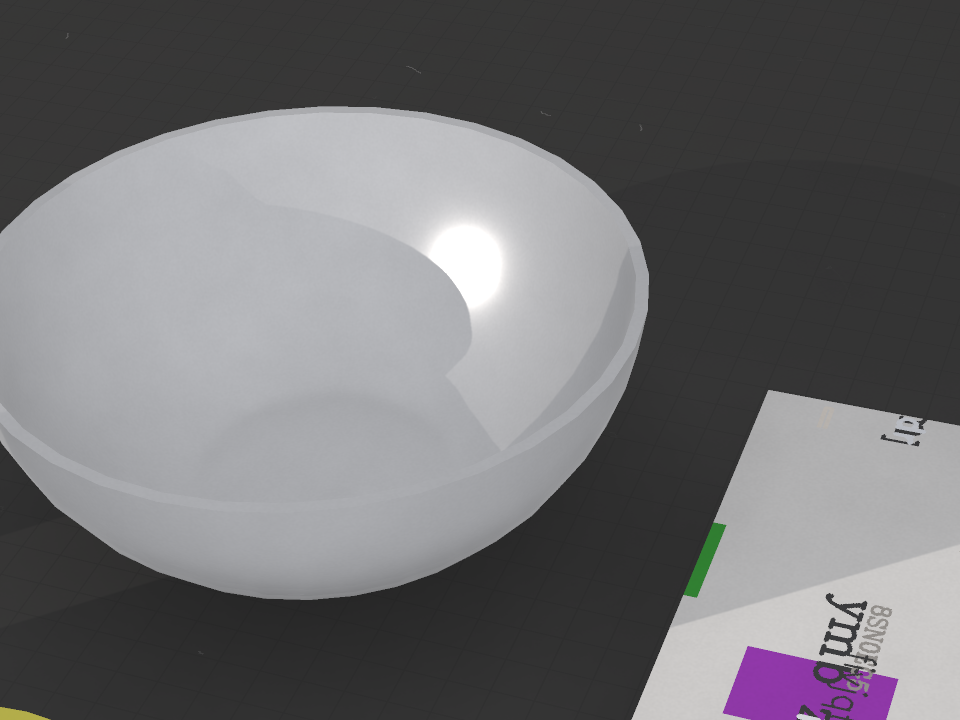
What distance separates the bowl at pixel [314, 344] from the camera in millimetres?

Approx. 607 millimetres

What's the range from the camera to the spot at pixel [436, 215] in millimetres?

Approx. 604 millimetres

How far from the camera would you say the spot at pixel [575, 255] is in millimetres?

Approx. 576 millimetres

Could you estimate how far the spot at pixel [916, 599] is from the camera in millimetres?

Approx. 496 millimetres

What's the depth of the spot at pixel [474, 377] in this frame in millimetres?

Approx. 593 millimetres

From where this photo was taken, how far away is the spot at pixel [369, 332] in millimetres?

Approx. 607 millimetres

